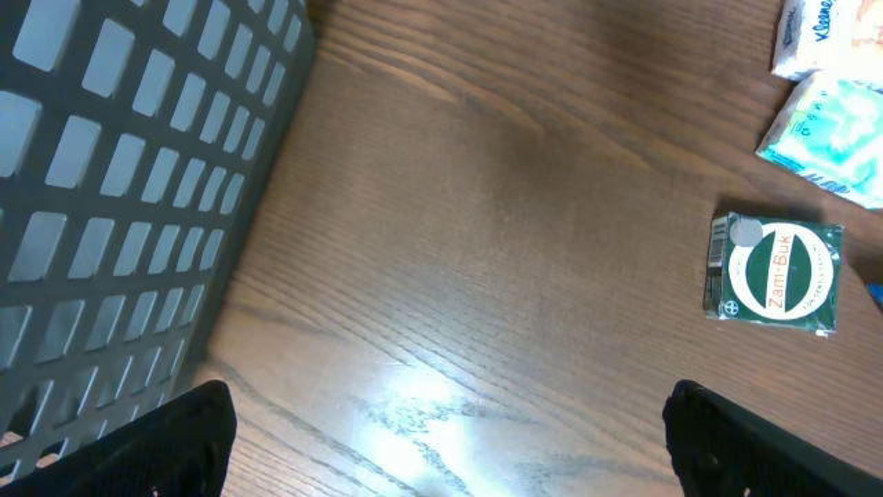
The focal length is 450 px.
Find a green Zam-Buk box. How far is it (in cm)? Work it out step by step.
Location: (774, 256)
Edges: (768, 324), (780, 219)
Size in pixels = √((780 − 768)² + (324 − 219)²) = 106 px
Actual size ≈ 6.0 cm
Distance = focal length × actual size ÷ size in pixels = 450 × 6.0 ÷ 106 = 25.5 cm
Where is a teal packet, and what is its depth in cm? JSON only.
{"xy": [822, 140], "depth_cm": 25.3}
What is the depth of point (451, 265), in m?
0.305
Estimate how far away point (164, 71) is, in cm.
18.3
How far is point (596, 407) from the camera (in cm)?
28.8
